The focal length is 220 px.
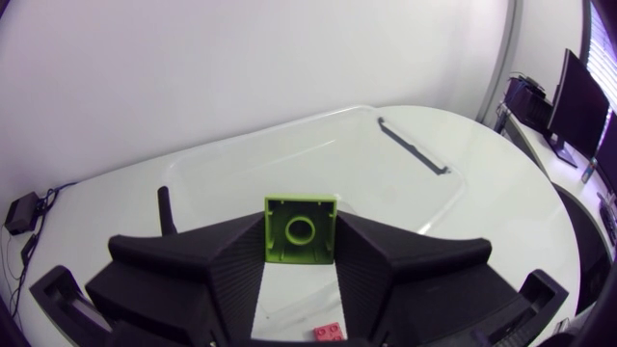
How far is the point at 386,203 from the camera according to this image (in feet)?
1.25

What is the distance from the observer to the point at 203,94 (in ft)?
1.48

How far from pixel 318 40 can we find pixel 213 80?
0.868ft

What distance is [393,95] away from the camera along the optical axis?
69.6 cm

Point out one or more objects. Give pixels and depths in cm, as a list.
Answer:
- lime-green brick (301, 226): 9.9 cm

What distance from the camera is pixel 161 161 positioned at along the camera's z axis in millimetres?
465

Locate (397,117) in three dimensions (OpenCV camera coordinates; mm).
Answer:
(310, -127, 634)

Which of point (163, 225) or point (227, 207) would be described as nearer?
point (163, 225)

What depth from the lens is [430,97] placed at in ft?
2.58

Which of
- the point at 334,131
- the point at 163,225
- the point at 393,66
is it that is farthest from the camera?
the point at 393,66

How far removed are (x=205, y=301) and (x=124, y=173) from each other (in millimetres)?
579

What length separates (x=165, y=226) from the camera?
0.462 ft

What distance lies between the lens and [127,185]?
0.40 meters

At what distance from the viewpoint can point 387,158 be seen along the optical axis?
0.29 meters

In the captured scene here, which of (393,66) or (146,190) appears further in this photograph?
(393,66)

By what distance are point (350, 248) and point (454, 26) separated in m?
0.96

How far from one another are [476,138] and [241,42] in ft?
2.53

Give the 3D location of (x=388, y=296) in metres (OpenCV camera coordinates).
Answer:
(0.020, 0.031, 0.039)
